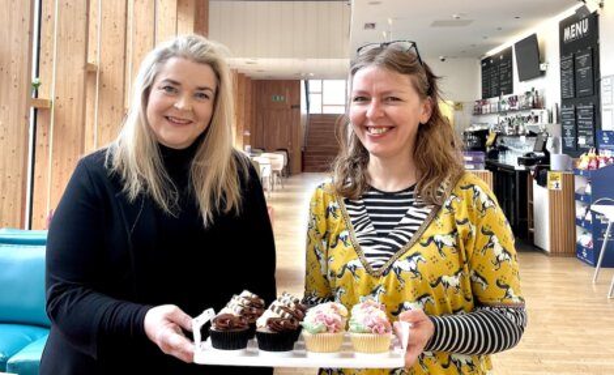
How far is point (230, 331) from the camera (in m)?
1.188
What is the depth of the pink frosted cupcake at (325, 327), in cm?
120.9
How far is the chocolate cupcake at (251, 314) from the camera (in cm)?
130.0
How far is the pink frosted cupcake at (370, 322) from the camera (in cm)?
115.0
